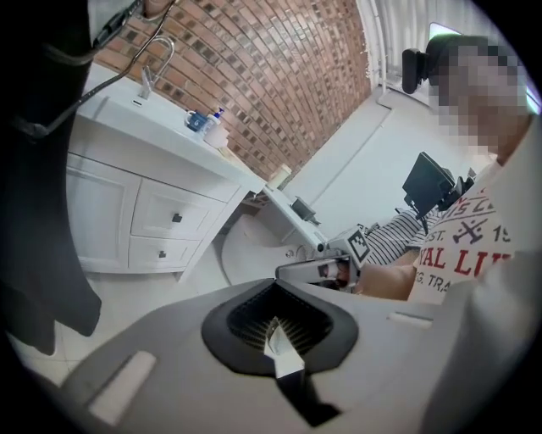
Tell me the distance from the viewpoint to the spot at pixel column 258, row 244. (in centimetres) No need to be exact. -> Its depth is about 88 centimetres.
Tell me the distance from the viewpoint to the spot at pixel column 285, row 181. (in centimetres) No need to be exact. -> Its depth is about 147 centimetres.
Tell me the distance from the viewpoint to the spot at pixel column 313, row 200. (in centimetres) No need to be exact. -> Its depth is about 131 centimetres.
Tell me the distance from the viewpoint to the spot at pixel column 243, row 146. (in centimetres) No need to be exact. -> Its depth is about 86 centimetres.
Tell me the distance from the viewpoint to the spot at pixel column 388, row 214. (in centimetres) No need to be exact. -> Its depth is about 93 centimetres.
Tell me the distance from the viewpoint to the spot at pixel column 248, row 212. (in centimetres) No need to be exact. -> Its depth is about 131 centimetres.
